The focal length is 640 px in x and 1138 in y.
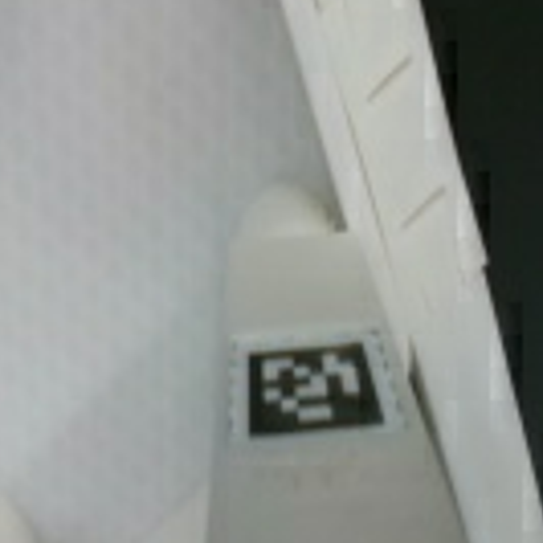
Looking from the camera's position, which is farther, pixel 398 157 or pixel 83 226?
pixel 83 226

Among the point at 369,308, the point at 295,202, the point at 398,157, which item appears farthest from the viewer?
the point at 295,202

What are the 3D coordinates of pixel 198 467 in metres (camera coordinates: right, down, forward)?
(-0.022, 0.033, 0.192)

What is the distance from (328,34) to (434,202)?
0.114 ft

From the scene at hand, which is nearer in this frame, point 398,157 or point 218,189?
point 398,157

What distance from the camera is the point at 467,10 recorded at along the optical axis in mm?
177

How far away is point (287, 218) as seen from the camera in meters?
0.170

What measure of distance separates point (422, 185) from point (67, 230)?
0.311 feet

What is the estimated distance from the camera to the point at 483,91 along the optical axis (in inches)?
7.12

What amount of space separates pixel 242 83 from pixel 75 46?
0.043 metres

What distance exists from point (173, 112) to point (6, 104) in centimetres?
4.2

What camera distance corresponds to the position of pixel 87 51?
0.171 metres

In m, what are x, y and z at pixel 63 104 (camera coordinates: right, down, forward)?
(-0.054, -0.024, 0.172)

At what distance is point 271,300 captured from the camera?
0.120 metres

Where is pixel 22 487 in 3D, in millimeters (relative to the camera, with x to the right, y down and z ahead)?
(-72, 35, 190)

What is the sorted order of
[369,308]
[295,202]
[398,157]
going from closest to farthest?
1. [369,308]
2. [398,157]
3. [295,202]

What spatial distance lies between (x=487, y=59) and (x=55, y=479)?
0.141m

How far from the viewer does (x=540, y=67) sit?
18.1cm

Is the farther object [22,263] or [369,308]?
[22,263]

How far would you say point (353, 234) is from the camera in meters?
0.157

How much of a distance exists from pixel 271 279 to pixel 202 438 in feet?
0.241

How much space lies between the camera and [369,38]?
0.149m

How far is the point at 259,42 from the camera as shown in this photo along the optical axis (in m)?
0.173
